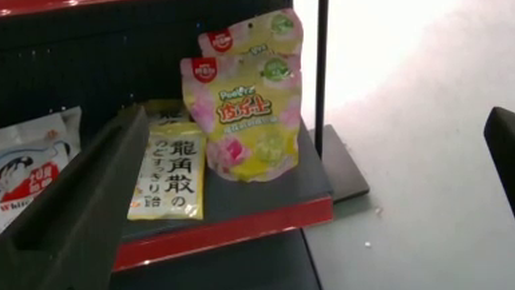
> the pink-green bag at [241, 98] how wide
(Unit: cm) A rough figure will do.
Approximately 15 cm
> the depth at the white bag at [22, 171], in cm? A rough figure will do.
Approximately 69 cm
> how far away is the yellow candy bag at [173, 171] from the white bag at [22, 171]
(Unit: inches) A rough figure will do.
Approximately 9 in
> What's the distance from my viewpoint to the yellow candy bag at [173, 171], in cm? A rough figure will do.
Approximately 71 cm
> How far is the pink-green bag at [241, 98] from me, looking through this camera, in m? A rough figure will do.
Approximately 0.64 m
